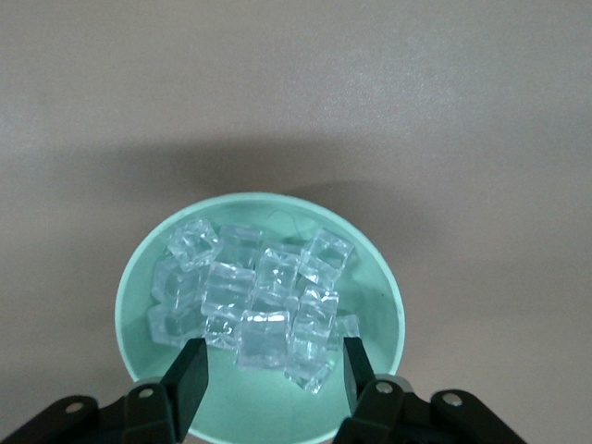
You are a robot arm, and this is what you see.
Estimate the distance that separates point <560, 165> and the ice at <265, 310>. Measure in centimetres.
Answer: approx 18.1 cm
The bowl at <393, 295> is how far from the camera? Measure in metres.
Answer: Around 0.160 m.
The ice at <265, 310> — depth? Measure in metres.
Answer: 0.193 m or so.
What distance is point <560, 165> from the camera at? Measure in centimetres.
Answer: Looks like 19.6 cm.
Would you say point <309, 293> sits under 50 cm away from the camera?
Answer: yes
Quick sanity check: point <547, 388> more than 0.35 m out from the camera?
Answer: no
